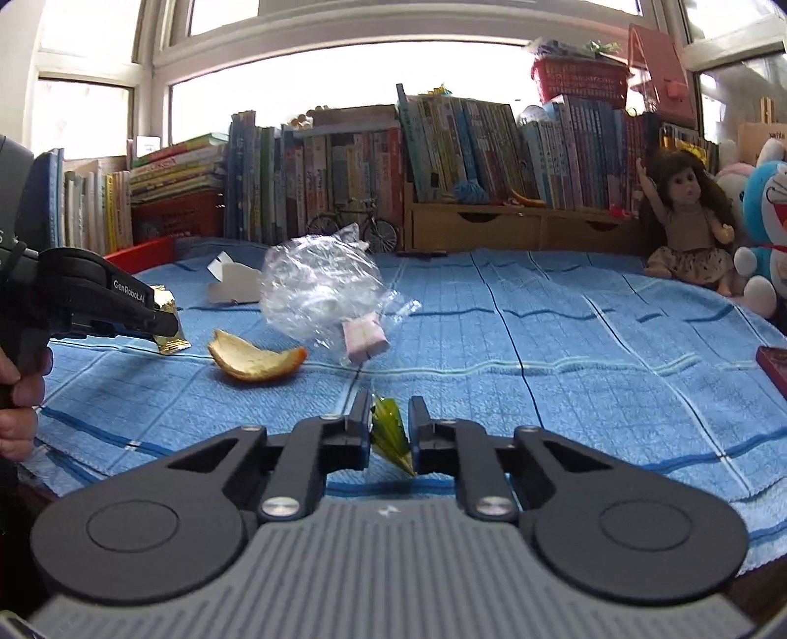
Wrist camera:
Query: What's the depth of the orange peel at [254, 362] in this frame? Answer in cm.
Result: Roughly 23.7 cm.
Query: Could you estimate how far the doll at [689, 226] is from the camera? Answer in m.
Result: Roughly 0.461 m.
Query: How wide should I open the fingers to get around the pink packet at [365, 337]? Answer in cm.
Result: Roughly 2.7 cm.
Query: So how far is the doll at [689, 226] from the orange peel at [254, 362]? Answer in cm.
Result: Roughly 67.4 cm.
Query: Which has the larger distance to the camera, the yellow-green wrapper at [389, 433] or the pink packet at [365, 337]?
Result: The pink packet.
